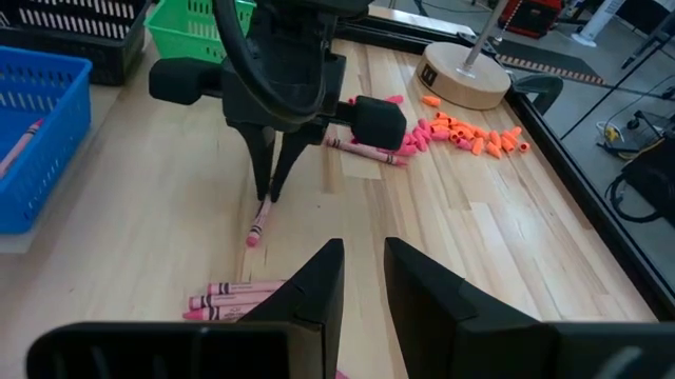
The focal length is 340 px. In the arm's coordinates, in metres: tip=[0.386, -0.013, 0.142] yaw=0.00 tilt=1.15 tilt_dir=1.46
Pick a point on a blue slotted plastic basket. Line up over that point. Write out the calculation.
Blue slotted plastic basket: at (43, 78)
Going straight down, the gripper lands: below the picture
Gap right in the picture ~ -0.239 m
Gap up in the picture ~ 0.205 m
Picture right, in the arm's axes = (cos(yaw), sin(yaw)) = (cos(0.00), sin(0.00)) = (1.000, 0.000)
Picture up, in the arm's axes = (-sin(yaw), cos(yaw)) = (0.000, 1.000)
Move = gap right * picture right + gap up * picture up = -0.239 * (1.000, 0.000) + 0.205 * (0.000, 1.000) = (-0.239, 0.205) m
New position = tip + move = (0.386, -0.013) + (-0.239, 0.205) = (0.147, 0.192) m
Distance to move = sqrt((-0.239)**2 + 0.205**2) = 0.315 m
Already lined up (within 0.02 m)? 0.315 >= 0.02, so no
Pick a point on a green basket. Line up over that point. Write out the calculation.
Green basket: at (181, 21)
Going straight down, the gripper lands: below the picture
Gap right in the picture ~ -0.184 m
Gap up in the picture ~ 0.389 m
Picture right, in the arm's axes = (cos(yaw), sin(yaw)) = (cos(0.00), sin(0.00)) = (1.000, 0.000)
Picture up, in the arm's axes = (-sin(yaw), cos(yaw)) = (0.000, 1.000)
Move = gap right * picture right + gap up * picture up = -0.184 * (1.000, 0.000) + 0.389 * (0.000, 1.000) = (-0.184, 0.389) m
New position = tip + move = (0.386, -0.013) + (-0.184, 0.389) = (0.202, 0.376) m
Distance to move = sqrt((-0.184)**2 + 0.389**2) = 0.430 m
Already lined up (within 0.02 m)? 0.430 >= 0.02, so no
